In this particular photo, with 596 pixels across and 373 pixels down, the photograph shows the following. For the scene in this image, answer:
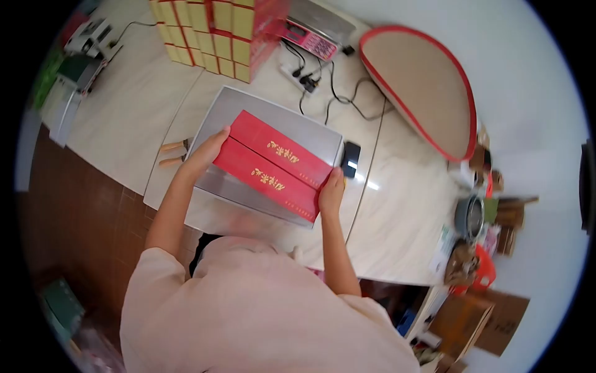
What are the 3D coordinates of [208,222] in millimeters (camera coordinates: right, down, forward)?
(-333, 123, 598)

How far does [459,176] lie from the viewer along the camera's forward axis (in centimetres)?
89.5

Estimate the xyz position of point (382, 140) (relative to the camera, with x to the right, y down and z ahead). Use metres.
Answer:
(0.345, -0.207, 0.781)

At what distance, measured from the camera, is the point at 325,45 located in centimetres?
64.0

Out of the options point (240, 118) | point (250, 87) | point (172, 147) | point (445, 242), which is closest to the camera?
point (240, 118)

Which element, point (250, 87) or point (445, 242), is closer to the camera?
point (250, 87)

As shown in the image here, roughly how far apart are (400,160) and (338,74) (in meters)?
0.482

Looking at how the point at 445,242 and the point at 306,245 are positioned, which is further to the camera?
the point at 445,242

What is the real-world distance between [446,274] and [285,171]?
1.307m

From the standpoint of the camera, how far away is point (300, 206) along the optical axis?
41.0 centimetres

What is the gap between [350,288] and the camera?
0.373 metres

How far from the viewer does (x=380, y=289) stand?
61.04 inches

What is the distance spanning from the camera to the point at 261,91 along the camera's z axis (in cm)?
64.1

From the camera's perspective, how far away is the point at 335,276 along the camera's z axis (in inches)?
15.05

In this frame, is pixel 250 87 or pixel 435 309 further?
pixel 435 309

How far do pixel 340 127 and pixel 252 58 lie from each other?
0.416 meters

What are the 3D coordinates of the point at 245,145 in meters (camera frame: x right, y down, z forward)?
(-0.121, -0.088, 0.377)

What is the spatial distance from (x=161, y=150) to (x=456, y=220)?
5.189 feet

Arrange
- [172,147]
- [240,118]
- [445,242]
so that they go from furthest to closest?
[445,242], [172,147], [240,118]

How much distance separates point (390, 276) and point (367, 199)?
1.382 feet

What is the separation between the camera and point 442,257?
91.4 cm

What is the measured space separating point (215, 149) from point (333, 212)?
10.83 inches

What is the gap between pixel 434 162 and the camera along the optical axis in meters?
0.884
